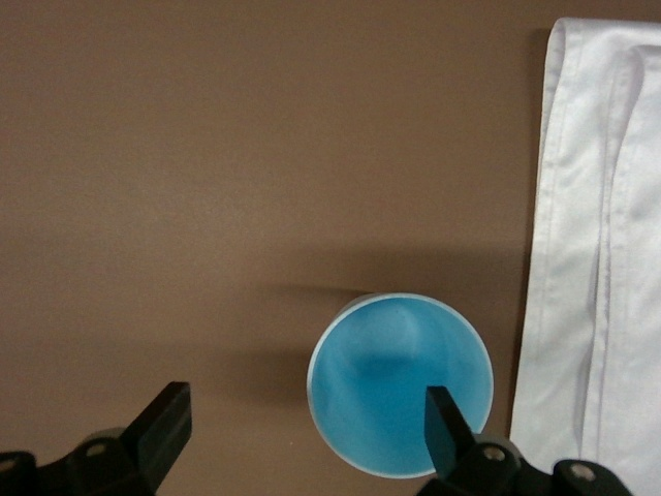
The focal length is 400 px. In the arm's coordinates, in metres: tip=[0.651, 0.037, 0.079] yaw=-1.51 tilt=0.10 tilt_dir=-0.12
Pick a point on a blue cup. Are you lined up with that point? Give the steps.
Blue cup: pixel (394, 345)
Where the gripper would land: (308, 403)
Offset right in the image ≈ 0.048 m
Offset up in the image ≈ 0.006 m
Image right, in the arm's axes = (cos(yaw), sin(yaw)) = (cos(-1.51), sin(-1.51)) = (0.061, -0.998)
Image up, in the arm's axes = (-sin(yaw), cos(yaw)) = (0.998, 0.061)
Move = offset right × image right + offset up × image up = 0.048 × (0.061, -0.998) + 0.006 × (0.998, 0.061) = (0.009, -0.048) m
New position = tip + move = (0.651, 0.037) + (0.009, -0.048) = (0.660, -0.011) m
Length of the move = √(0.009² + (-0.048)²) = 0.049 m
Lined up (within 0.02 m)? 0.049 ≥ 0.02, so no
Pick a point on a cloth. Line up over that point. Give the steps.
Cloth: pixel (589, 382)
Where the gripper would land: (308, 403)
Offset right in the image ≈ 0.168 m
Offset up in the image ≈ -0.020 m, after correcting for the viewing angle (in raw pixels, the point is above the landing spot)
Image right, in the arm's axes = (cos(yaw), sin(yaw)) = (cos(-1.51), sin(-1.51)) = (0.061, -0.998)
Image up, in the arm's axes = (-sin(yaw), cos(yaw)) = (0.998, 0.061)
Move = offset right × image right + offset up × image up = 0.168 × (0.061, -0.998) + (-0.020) × (0.998, 0.061) = (-0.010, -0.169) m
New position = tip + move = (0.651, 0.037) + (-0.010, -0.169) = (0.641, -0.132) m
Length of the move = √((-0.010)² + (-0.169)²) = 0.169 m
Lined up before moving (within 0.02 m)? 0.169 ≥ 0.02, so no
